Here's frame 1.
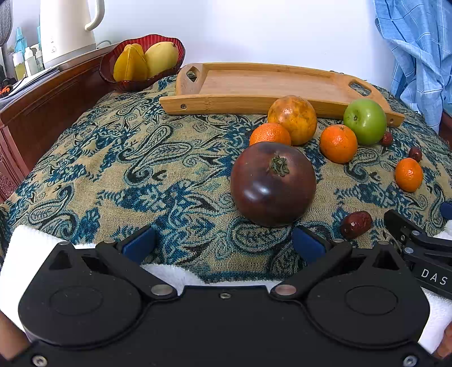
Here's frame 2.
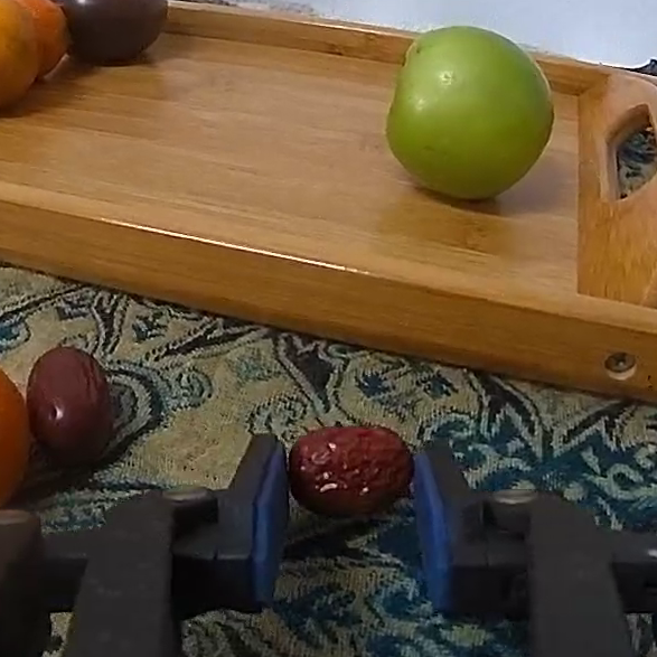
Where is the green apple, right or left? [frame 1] Right.
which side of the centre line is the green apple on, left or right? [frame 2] Right.
